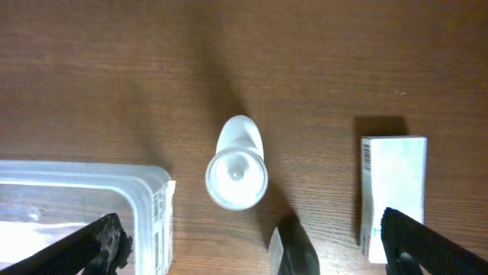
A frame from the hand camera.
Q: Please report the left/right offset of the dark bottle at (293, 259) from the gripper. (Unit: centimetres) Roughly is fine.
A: For the dark bottle at (293, 259): 4 cm to the right.
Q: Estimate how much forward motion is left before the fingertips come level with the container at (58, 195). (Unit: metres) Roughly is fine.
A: 0.14 m in the pointing direction.
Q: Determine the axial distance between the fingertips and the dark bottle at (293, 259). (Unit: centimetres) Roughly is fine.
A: That'd be 7 cm.
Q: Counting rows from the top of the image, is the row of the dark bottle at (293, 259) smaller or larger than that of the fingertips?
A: The row number is larger for the dark bottle at (293, 259).
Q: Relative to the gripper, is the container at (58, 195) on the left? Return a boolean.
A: true
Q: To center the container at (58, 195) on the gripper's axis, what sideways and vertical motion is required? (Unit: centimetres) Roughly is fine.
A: In the gripper frame, pointing the fingers straight at the container at (58, 195) calls for a shift of 20 cm to the left and 10 cm down.
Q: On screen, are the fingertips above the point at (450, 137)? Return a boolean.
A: False.
